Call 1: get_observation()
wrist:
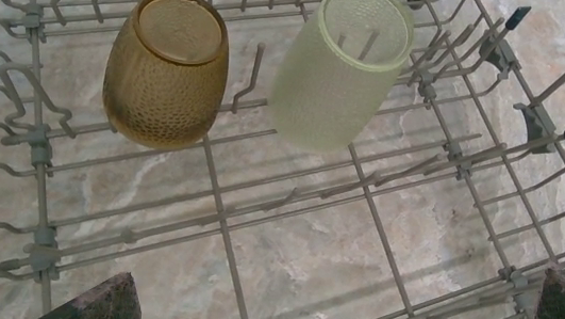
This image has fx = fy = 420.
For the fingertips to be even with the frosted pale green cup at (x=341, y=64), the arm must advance 15.6 cm.
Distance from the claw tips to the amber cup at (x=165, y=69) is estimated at 16.5 cm.
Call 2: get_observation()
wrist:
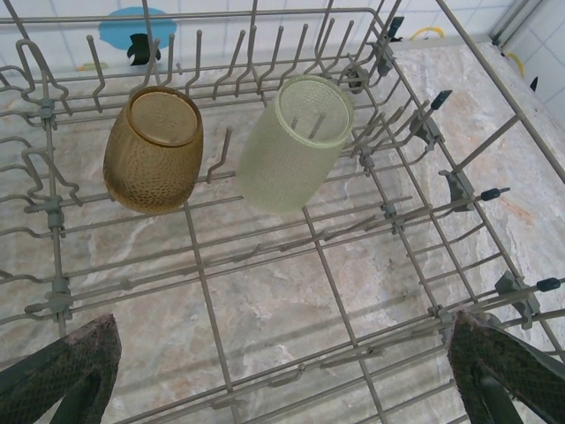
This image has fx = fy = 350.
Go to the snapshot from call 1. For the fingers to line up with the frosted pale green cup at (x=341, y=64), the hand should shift 0.2 cm right.
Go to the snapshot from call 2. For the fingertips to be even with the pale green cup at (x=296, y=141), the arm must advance 15.7 cm.
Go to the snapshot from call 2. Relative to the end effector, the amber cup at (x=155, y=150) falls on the left.
